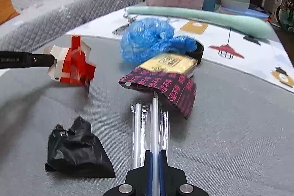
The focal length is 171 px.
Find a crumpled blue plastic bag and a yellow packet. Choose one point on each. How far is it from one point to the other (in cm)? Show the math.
Crumpled blue plastic bag: at (149, 39), depth ≈ 23.5 cm
Yellow packet: at (169, 63), depth ≈ 21.8 cm
Difference across the image ≈ 5.0 cm
Depth difference = 23.5 - 21.8 = 1.7 cm
Straight-line distance = sqrt(difference across the image^2 + depth difference^2) = sqrt(5.0^2 + 1.7^2) = 5.3 cm
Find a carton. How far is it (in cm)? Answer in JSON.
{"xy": [74, 66], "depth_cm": 20.2}
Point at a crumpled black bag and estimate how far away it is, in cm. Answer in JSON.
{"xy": [77, 152], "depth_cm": 13.3}
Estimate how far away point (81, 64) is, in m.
0.192
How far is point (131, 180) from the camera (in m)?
0.089
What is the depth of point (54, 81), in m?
0.237
